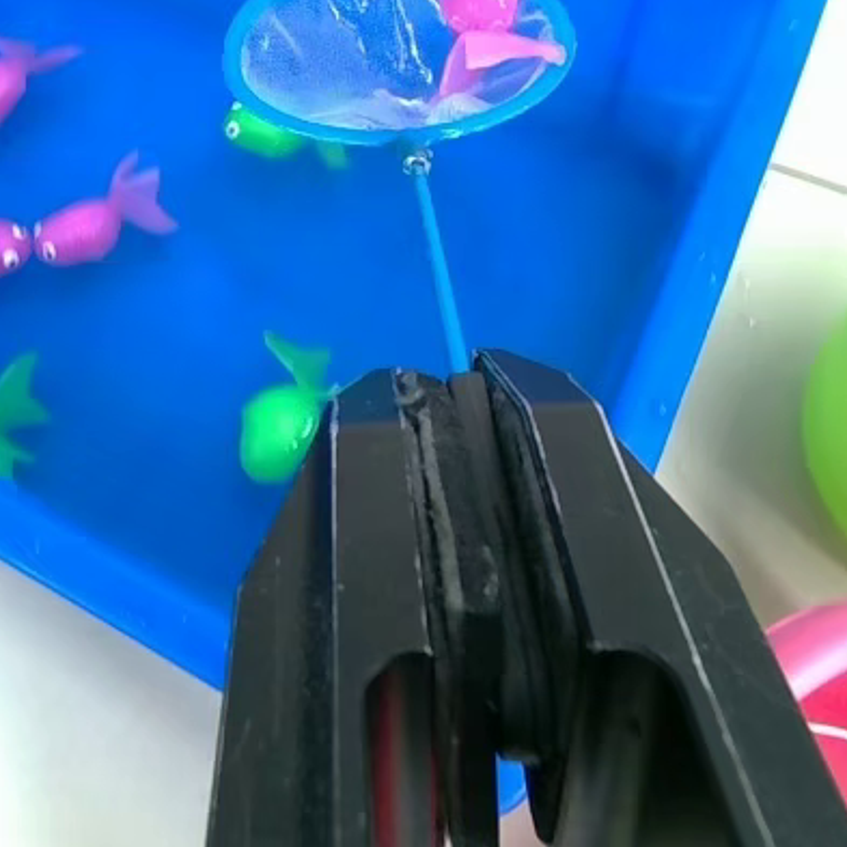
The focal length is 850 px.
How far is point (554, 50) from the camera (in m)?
0.181
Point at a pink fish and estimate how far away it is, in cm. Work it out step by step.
Location: (82, 233)
Edge pixels: (35, 238), (158, 190)
Apparent span = √((158 - 35)² + (238 - 190)²) = 132 px
Physical span ≈ 3.7 cm
Distance = focal length · physical span / apparent span = 850 · 3.7 / 132 = 23.8 cm
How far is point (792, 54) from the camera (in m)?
0.188
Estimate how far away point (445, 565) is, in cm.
6.4
